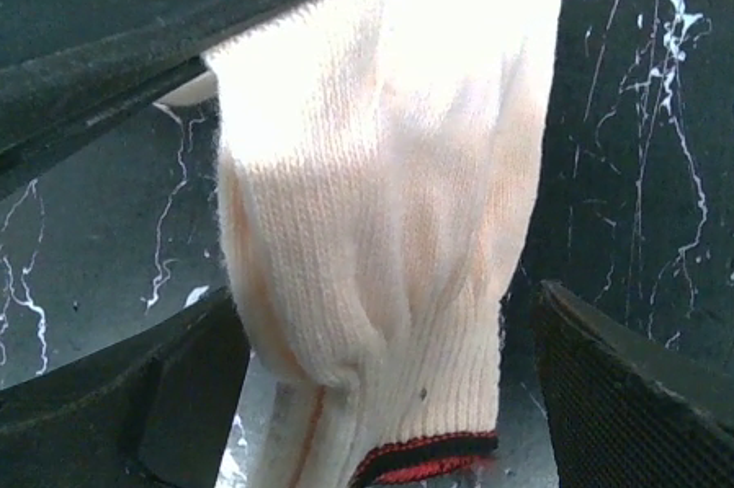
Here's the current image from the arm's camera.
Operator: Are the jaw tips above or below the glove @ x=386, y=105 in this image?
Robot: below
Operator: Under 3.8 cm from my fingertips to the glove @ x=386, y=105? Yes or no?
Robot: no
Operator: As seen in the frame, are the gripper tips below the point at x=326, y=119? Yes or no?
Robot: yes
